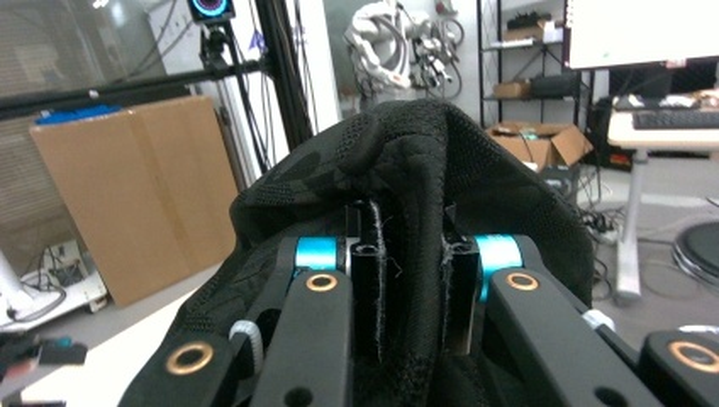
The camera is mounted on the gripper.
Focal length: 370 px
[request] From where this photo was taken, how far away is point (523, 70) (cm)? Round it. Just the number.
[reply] 294
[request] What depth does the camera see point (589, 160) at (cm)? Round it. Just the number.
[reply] 251
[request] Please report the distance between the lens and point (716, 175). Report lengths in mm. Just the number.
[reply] 2147
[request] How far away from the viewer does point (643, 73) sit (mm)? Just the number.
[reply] 1442
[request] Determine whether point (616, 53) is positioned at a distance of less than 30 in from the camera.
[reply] No.
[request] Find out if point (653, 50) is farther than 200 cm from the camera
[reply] No.
